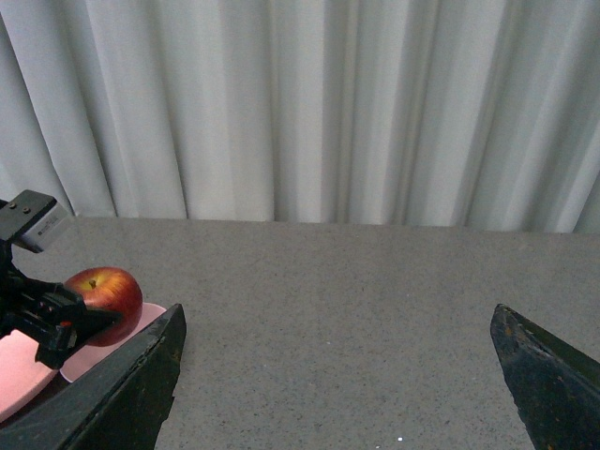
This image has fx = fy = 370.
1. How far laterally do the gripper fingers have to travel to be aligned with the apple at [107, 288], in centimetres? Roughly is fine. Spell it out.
nineteen centimetres left
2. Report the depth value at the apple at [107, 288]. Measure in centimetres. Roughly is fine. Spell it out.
thirty-five centimetres
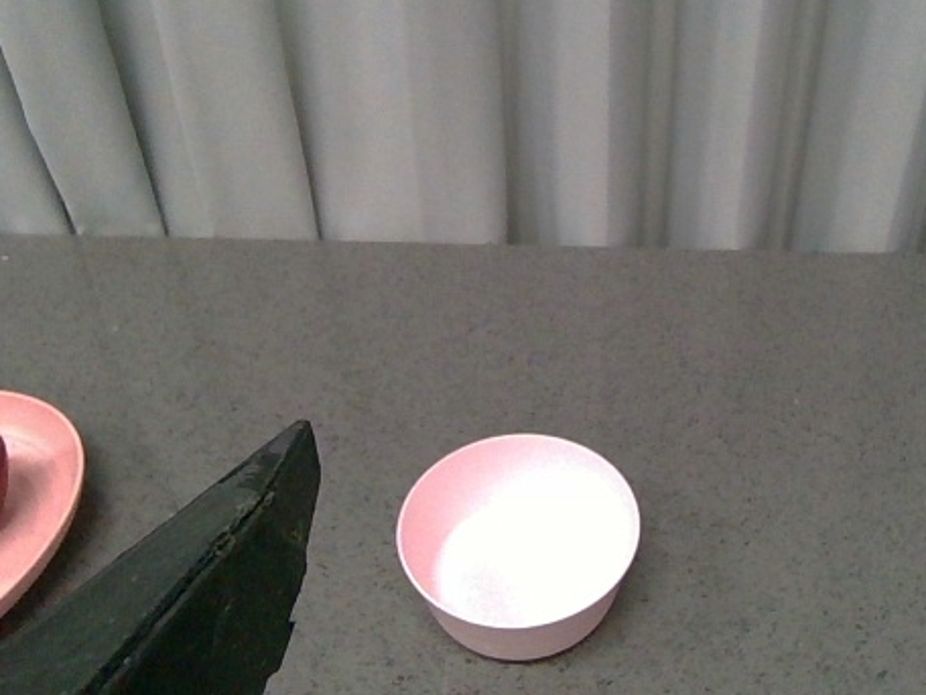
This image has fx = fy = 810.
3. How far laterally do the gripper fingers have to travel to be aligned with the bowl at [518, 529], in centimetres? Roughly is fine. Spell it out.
four centimetres left
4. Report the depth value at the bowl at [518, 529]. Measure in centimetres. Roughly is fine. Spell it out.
forty-five centimetres
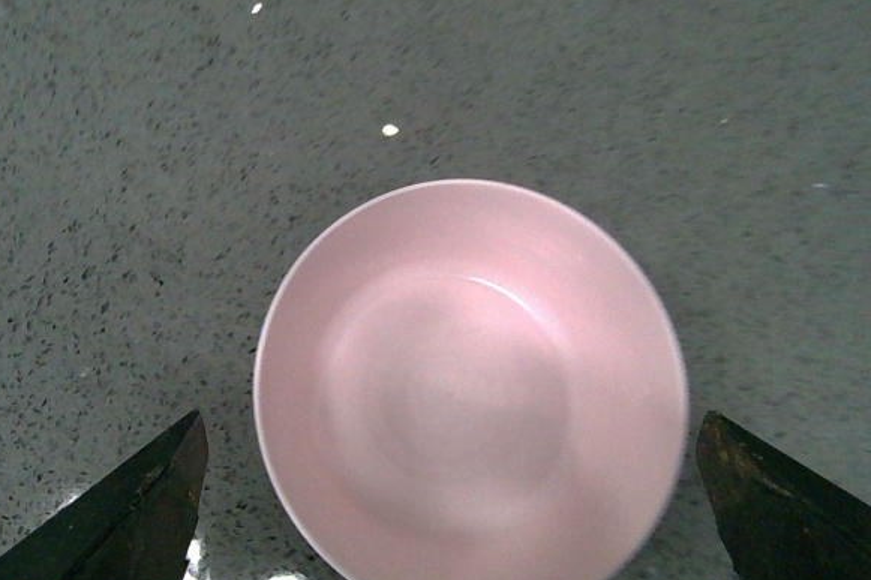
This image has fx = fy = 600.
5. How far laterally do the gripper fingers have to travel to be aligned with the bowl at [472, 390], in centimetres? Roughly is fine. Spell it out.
two centimetres right
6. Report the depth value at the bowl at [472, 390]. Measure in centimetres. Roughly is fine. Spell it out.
twenty centimetres
